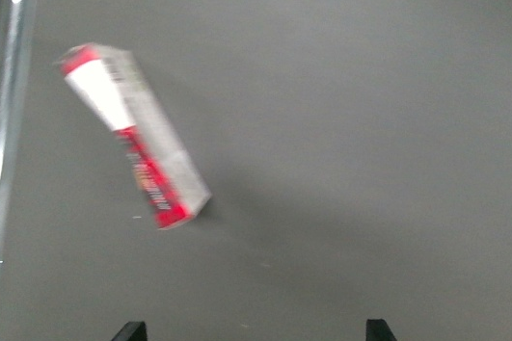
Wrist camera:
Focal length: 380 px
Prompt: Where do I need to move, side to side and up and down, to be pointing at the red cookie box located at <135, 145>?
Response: left by 144mm and up by 74mm

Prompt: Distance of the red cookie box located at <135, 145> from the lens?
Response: 404mm

